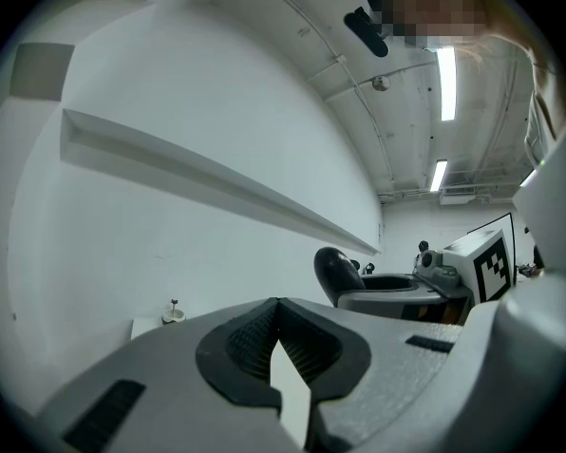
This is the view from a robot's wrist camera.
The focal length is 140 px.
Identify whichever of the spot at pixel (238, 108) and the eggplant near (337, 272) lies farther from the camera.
spot at pixel (238, 108)
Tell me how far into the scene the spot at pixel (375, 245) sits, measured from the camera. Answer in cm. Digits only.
297.0
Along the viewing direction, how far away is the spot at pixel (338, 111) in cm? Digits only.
169.9
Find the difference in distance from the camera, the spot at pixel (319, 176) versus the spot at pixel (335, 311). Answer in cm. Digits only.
111.7
